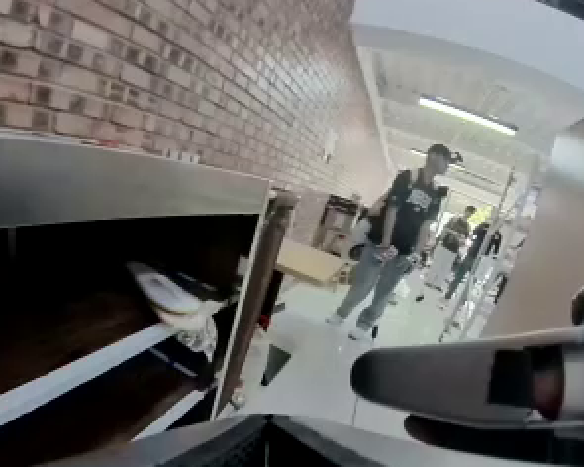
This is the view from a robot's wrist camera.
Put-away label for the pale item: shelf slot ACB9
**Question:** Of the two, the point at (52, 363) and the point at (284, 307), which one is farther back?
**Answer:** point at (284, 307)

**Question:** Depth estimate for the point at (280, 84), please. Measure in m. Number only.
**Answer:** 1.59

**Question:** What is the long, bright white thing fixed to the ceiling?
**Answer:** It is a ceiling light.

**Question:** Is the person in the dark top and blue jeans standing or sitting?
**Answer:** The person is standing.

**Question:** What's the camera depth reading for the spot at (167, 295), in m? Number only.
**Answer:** 0.55

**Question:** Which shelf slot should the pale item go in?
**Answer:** The pale item should go in shelf slot ACB9.

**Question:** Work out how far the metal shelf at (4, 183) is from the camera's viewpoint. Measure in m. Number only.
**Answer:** 0.18

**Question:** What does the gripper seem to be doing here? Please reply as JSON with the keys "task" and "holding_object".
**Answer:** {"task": "moving near a shelf unit that has items on it", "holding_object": false}

